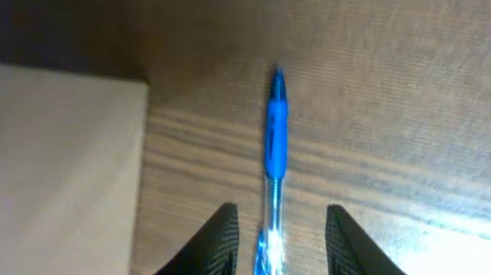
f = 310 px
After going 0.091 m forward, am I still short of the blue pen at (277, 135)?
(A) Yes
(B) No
B
